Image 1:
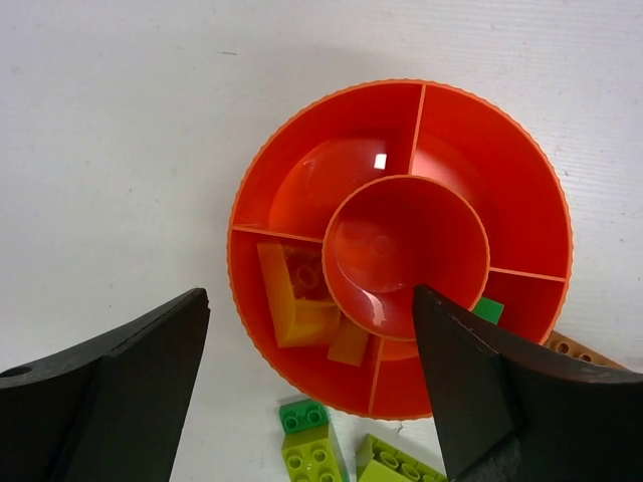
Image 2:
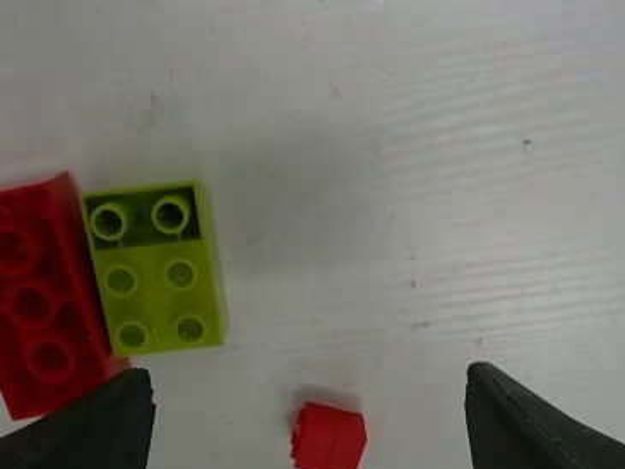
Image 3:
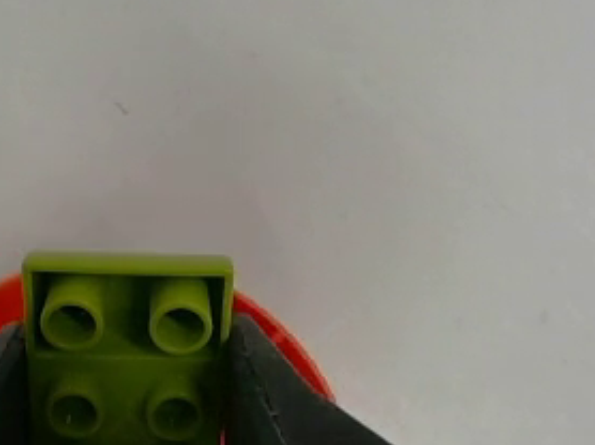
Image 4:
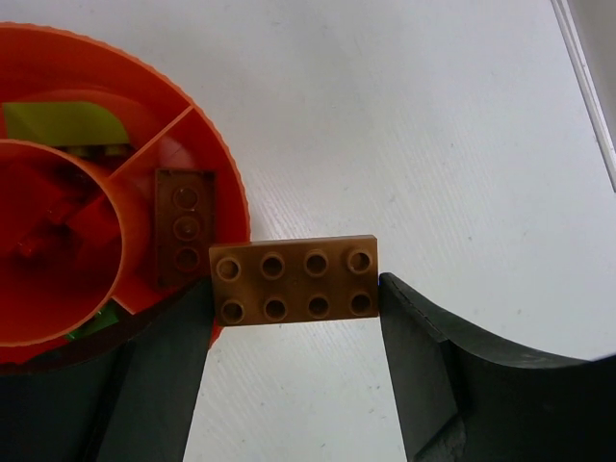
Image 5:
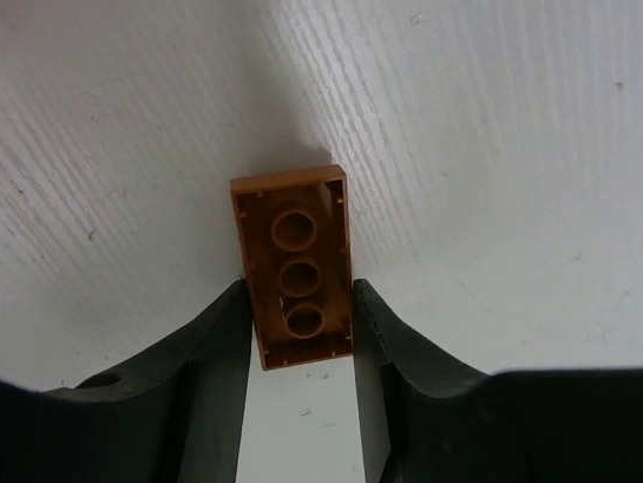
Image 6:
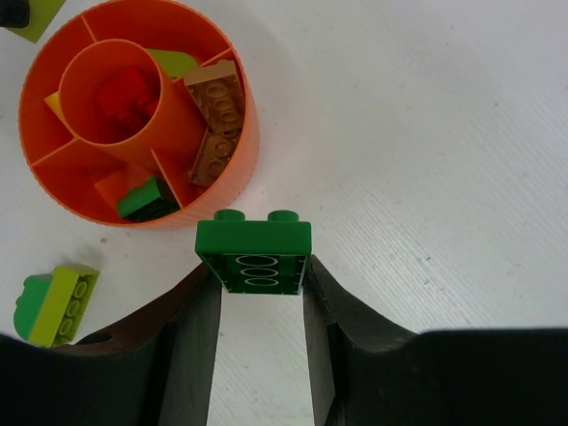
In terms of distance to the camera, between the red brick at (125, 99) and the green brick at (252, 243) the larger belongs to the red brick.
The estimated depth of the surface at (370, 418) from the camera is 5.6 centimeters.
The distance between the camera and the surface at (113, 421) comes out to 5.6 centimeters.
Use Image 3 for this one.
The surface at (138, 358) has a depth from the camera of 12.7 centimeters.
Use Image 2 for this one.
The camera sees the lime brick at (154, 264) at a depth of 18.3 centimeters.
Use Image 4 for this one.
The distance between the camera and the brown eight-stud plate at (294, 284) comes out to 14.1 centimeters.
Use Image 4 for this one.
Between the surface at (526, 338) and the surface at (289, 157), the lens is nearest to the surface at (289, 157).
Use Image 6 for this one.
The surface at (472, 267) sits 30.3 centimeters from the camera.
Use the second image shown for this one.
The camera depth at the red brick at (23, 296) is 18.4 centimeters.
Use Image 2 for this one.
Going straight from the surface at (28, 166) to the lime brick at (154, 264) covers 4.8 centimeters.
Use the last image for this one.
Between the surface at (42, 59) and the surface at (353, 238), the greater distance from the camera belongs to the surface at (353, 238).
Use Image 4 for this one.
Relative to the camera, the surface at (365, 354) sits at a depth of 28.6 centimeters.
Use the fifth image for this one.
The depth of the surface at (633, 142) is 15.5 centimeters.
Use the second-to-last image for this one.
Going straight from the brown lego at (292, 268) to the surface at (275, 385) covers 5.8 centimeters.
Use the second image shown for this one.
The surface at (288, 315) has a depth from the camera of 20.8 centimeters.
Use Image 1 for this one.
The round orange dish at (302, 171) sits 24.4 centimeters from the camera.
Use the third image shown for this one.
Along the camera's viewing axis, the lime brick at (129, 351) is 12.8 centimeters out.
